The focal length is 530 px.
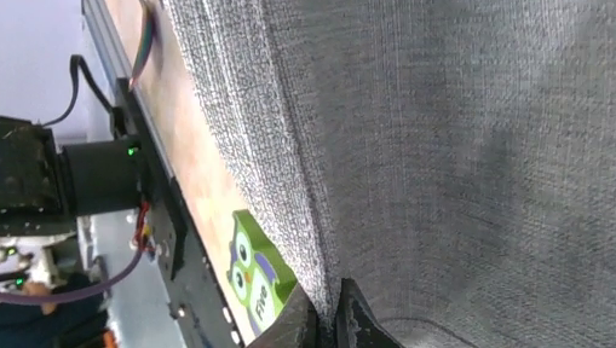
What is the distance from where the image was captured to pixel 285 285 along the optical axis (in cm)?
22.7

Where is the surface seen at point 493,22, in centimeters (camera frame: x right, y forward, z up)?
(4.5, 12.6, 3.6)

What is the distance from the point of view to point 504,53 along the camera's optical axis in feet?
0.411

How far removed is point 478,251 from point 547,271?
0.070 ft

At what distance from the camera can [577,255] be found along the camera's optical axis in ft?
0.381

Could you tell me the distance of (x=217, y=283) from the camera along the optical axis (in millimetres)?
368

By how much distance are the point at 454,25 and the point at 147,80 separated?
14.41 inches

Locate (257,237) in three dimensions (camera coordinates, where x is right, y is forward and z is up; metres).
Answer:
(-0.023, 0.249, -0.030)

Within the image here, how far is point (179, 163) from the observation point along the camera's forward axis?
0.406m

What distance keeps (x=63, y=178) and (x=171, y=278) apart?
118mm

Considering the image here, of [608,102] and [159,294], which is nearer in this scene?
[608,102]

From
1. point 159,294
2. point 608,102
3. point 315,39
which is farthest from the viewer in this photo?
point 159,294

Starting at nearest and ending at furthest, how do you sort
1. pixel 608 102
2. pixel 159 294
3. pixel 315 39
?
pixel 608 102, pixel 315 39, pixel 159 294

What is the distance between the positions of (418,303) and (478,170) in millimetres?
46

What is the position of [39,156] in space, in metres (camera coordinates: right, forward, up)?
(-0.207, 0.422, 0.013)

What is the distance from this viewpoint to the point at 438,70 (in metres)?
0.140

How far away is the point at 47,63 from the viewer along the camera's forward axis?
0.716 meters

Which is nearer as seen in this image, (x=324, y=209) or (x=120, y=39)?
(x=324, y=209)

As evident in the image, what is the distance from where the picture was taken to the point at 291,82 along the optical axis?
0.387ft

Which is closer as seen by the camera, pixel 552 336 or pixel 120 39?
pixel 552 336

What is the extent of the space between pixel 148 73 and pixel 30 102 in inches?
15.15

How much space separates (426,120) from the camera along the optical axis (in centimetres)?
14.3

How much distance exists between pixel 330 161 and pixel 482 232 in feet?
0.154
